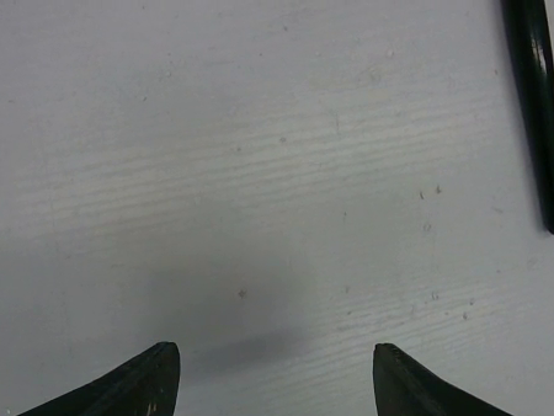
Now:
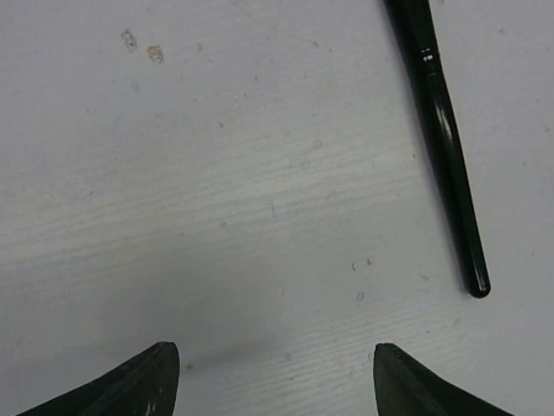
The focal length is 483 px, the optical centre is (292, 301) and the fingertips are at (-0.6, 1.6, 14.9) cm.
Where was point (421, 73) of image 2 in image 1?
out of view
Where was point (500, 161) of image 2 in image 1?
out of view
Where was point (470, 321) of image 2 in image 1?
[547, 262]
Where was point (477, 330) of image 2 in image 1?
[553, 272]
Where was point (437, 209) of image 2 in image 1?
[518, 134]
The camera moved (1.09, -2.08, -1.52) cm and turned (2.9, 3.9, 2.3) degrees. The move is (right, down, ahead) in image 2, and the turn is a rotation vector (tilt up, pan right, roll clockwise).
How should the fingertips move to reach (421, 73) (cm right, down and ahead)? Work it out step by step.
Same point in image 1: out of view, so can't triangulate
Estimated depth ≈ 21.4 cm
Right of the camera ≈ 5.8 cm
Down from the camera ≈ -10.3 cm
Offset = (right, down, depth) − fingertips = (5.8, -10.3, 21.4) − (-0.6, 1.6, 14.9) = (6.4, -11.9, 6.5) cm
Between the fingers? no
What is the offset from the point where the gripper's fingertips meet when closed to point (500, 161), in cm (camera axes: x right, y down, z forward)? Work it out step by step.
Same point in image 1: out of view, so can't triangulate
Estimated depth ≈ 23.6 cm
Right of the camera = (x − centre x) × depth ÷ focal length = (500 − 292) × 23.6 ÷ 483 = 10.2 cm
Down from the camera = (y − centre y) × depth ÷ focal length = (161 − 301) × 23.6 ÷ 483 = -6.8 cm
Offset = (right, down, depth) − fingertips = (10.2, -6.8, 23.6) − (-0.6, 1.6, 14.9) = (10.8, -8.4, 8.7) cm
Between the fingers? no
